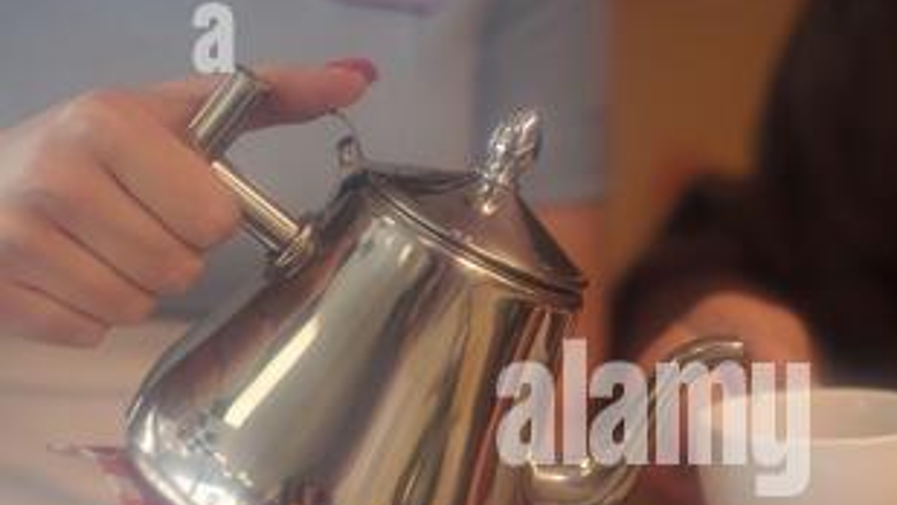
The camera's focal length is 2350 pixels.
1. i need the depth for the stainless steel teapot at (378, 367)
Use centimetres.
about 77.2 centimetres
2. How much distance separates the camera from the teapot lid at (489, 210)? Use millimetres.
about 777 millimetres
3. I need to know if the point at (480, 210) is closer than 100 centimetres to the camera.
yes
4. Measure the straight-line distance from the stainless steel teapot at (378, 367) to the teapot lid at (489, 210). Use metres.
about 0.063 metres
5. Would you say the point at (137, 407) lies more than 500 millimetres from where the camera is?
yes
